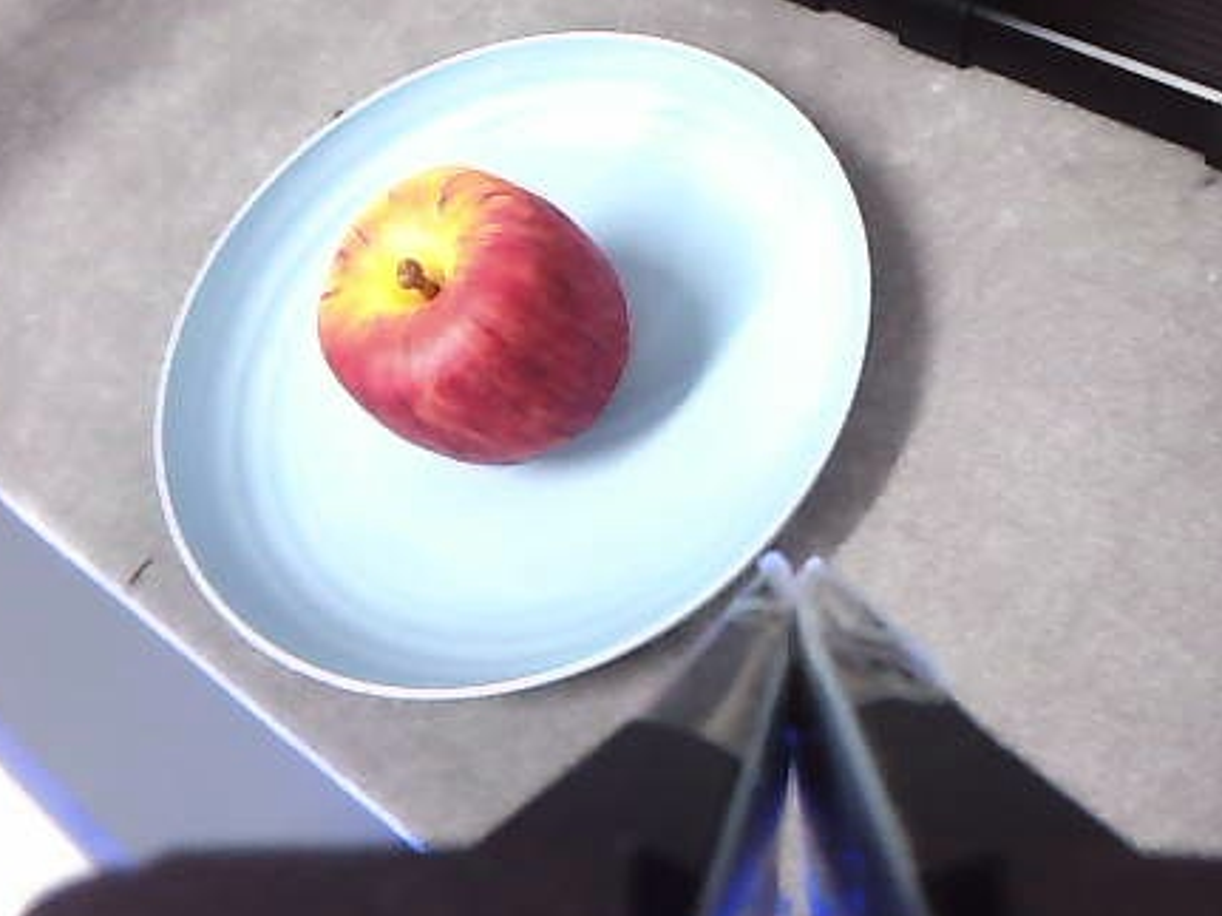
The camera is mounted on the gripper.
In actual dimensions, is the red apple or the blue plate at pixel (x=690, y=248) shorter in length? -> red apple
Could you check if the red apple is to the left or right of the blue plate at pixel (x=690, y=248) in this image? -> left
